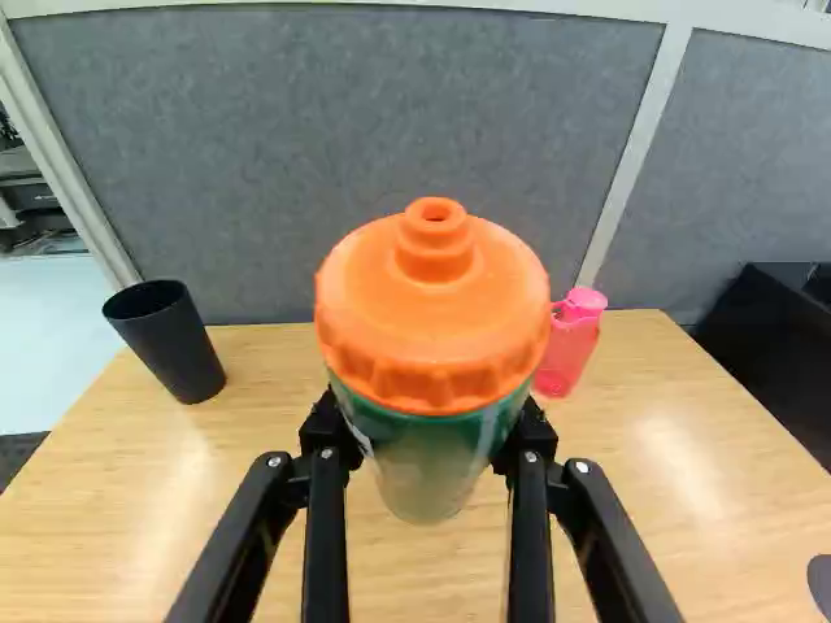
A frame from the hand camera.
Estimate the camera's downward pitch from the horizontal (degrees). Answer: 37
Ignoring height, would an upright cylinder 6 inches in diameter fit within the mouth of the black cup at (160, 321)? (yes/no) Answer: No
